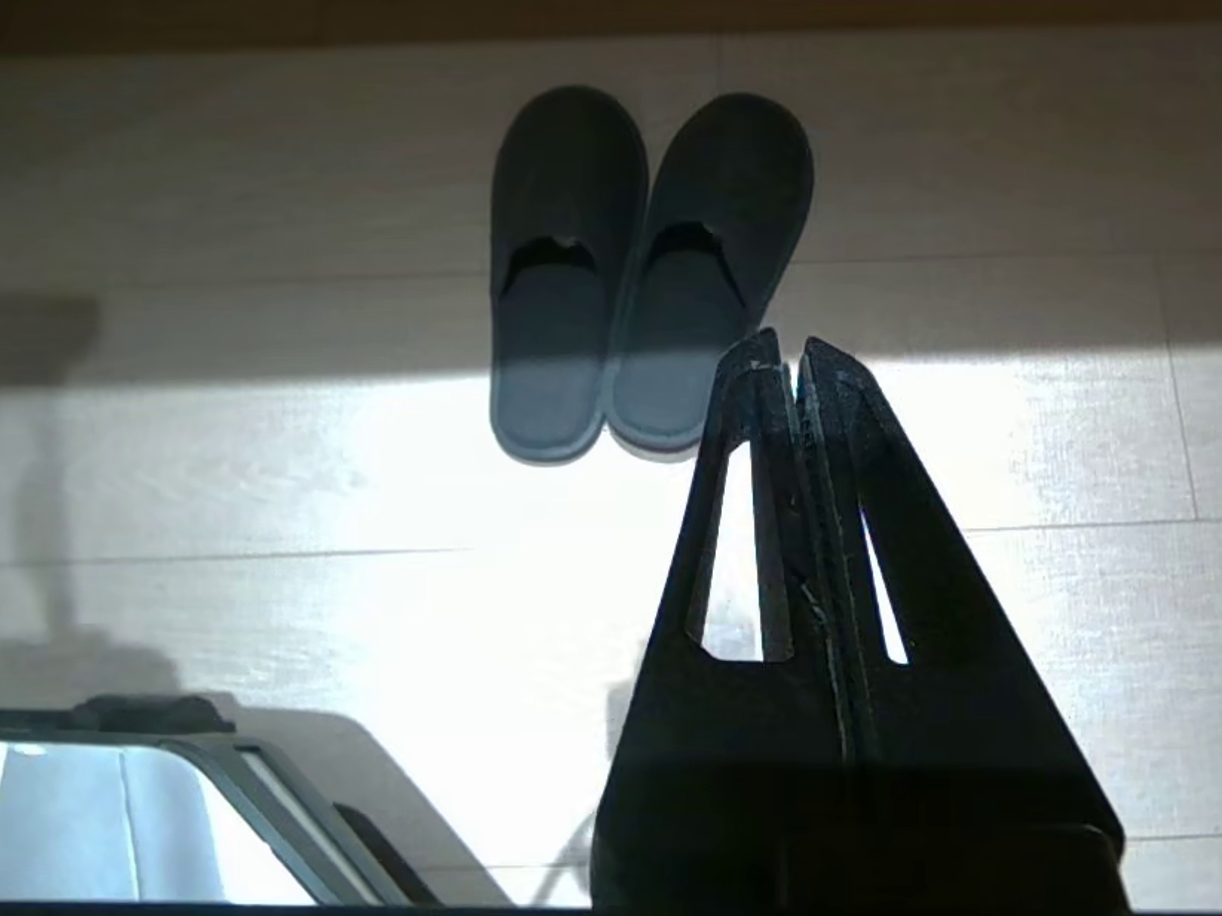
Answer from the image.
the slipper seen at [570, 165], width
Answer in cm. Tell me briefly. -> The real width of the slipper seen at [570, 165] is roughly 9.1 centimetres.
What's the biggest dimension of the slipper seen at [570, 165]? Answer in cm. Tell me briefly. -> Physically, the slipper seen at [570, 165] is about 27.0 centimetres in length.
